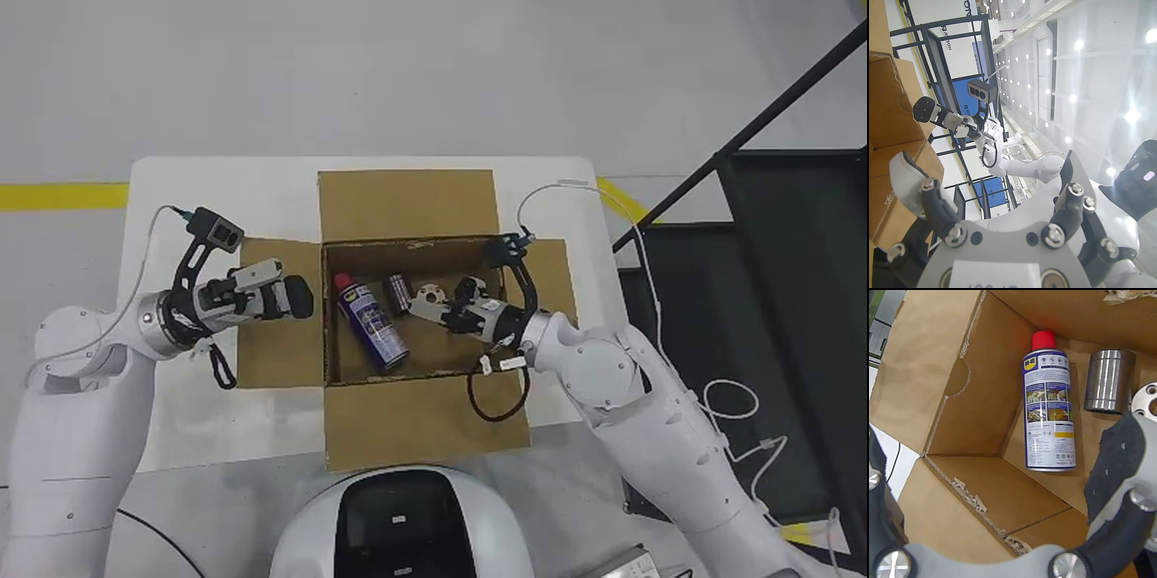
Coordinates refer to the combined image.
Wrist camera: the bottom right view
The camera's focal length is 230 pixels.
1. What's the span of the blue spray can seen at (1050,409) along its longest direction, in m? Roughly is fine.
0.19 meters.
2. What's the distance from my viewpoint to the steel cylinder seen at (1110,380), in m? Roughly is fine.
0.26 meters.
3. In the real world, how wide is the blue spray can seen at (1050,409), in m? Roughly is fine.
0.06 meters.
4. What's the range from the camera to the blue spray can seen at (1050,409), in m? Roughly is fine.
0.29 meters.
